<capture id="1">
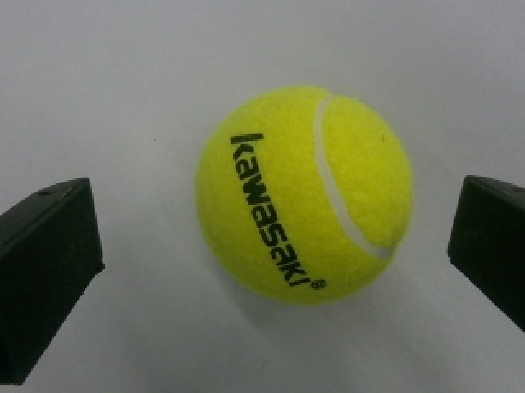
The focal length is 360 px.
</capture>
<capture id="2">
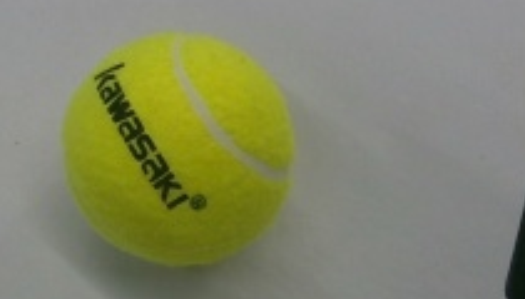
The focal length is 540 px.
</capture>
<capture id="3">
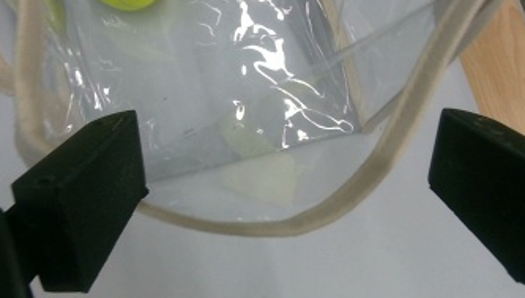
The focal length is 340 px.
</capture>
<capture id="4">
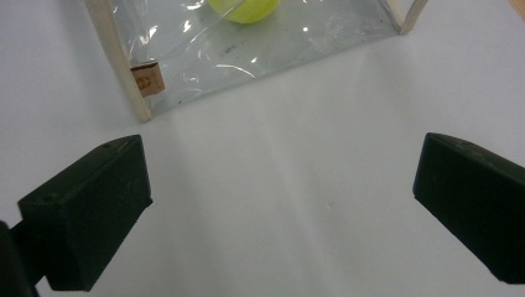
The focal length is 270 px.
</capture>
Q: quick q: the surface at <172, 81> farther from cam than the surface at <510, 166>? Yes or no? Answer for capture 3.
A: Yes.
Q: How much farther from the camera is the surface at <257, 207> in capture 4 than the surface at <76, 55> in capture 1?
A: 5.1 cm.
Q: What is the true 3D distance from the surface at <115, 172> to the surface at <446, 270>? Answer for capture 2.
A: Approx. 11.6 cm.
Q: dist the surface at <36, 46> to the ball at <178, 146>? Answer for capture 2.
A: Approx. 11.5 cm.
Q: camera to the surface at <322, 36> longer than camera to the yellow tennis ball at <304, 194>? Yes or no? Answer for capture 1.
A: Yes.
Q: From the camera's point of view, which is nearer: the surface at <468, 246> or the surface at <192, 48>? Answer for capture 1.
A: The surface at <468, 246>.
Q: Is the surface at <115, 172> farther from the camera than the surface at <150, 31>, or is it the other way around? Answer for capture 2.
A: The surface at <150, 31>.
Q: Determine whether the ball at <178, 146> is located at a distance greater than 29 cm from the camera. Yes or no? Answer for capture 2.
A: No.
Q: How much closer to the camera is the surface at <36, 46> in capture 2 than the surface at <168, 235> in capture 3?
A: 8.3 cm.
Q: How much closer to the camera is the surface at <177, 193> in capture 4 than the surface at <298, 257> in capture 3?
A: 9.3 cm.
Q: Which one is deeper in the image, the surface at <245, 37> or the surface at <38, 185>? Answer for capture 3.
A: The surface at <245, 37>.
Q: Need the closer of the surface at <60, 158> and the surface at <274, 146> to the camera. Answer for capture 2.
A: The surface at <274, 146>.
